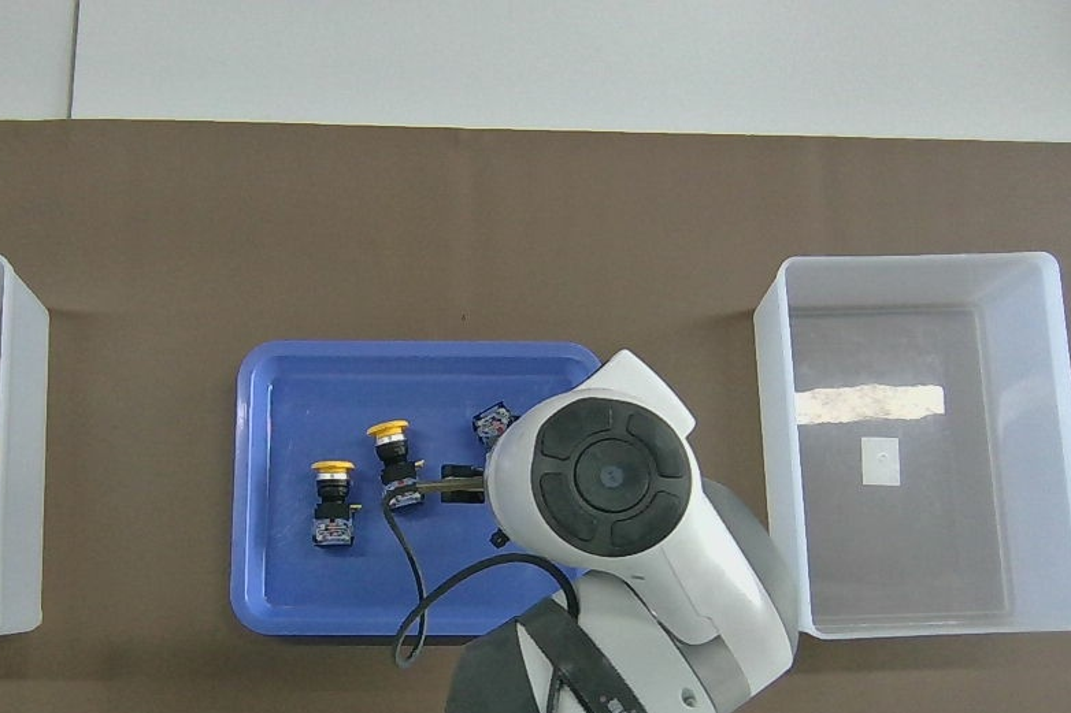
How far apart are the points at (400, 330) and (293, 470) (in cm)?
16.8
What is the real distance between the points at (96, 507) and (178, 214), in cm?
29.7
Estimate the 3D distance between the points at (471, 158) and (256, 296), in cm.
25.2
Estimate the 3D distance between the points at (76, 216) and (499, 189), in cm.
41.4
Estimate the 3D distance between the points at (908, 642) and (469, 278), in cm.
62.4
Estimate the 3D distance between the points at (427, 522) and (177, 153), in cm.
44.2
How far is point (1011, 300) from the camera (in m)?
0.868
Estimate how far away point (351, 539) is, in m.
0.854
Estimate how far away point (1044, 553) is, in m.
0.846
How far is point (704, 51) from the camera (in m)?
0.948
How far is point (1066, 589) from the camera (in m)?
0.800
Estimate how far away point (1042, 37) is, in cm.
95.8
